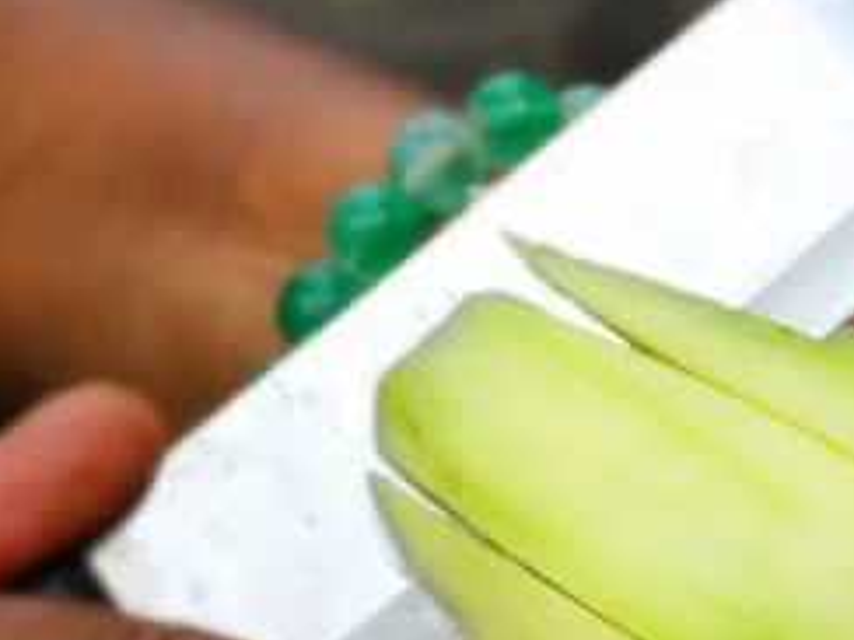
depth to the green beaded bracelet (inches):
18.7
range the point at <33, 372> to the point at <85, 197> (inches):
1.3
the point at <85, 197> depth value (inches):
22.7
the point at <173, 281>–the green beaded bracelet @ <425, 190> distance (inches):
4.4
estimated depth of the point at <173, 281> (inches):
22.6
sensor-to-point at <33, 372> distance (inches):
23.3
